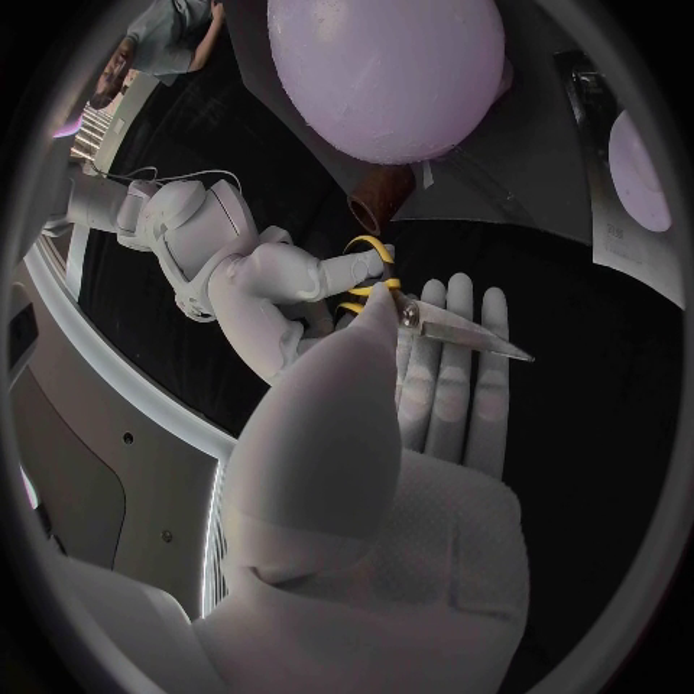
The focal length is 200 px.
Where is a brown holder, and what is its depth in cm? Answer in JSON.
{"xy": [383, 191], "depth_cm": 28.7}
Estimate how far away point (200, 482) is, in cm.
99.6
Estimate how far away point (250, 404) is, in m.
1.408
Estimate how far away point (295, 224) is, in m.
1.041
